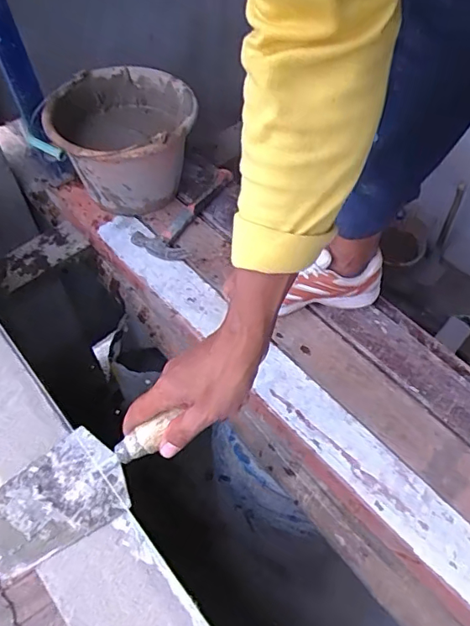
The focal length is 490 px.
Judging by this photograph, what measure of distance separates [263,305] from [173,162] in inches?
24.64

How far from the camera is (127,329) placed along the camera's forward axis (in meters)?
1.656

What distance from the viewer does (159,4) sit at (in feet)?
3.884

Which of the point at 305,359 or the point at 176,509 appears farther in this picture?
the point at 176,509

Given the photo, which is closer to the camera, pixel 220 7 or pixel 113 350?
pixel 220 7

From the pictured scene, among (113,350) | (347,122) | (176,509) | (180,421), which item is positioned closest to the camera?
(347,122)

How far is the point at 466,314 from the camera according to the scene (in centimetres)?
225.2

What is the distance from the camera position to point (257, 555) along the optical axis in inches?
70.87

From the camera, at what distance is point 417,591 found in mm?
734

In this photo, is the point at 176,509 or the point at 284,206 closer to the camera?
the point at 284,206

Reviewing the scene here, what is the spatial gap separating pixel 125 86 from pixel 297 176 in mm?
770

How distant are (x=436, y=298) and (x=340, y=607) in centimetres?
137.9

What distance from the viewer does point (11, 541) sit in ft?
1.590

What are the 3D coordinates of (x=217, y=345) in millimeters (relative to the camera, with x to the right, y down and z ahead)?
(-15, 28, 426)

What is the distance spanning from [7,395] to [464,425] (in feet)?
2.230

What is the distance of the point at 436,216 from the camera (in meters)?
2.133

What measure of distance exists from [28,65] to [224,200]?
437 mm

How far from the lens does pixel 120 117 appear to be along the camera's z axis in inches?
40.83

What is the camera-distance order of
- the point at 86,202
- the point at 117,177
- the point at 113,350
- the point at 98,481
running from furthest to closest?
the point at 113,350
the point at 86,202
the point at 117,177
the point at 98,481

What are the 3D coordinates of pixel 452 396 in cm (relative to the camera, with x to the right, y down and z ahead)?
(36.4, 14.0, 82.4)

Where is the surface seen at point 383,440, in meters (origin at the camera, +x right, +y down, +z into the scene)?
(0.231, 0.199, 0.765)

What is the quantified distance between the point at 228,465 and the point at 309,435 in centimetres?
38.7

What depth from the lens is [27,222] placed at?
4.656 feet
